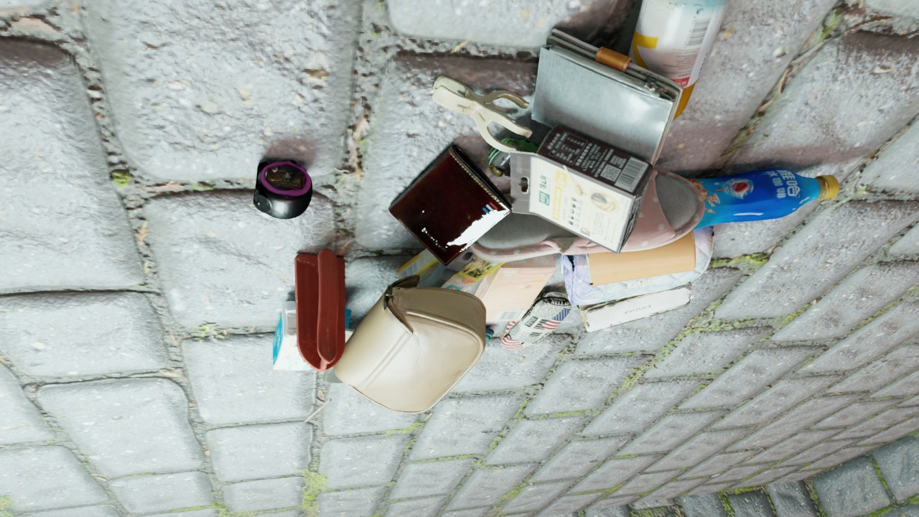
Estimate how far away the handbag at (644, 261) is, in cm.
90.0
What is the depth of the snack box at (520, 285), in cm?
96.0
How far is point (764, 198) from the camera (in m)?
0.79
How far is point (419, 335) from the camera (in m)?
0.77
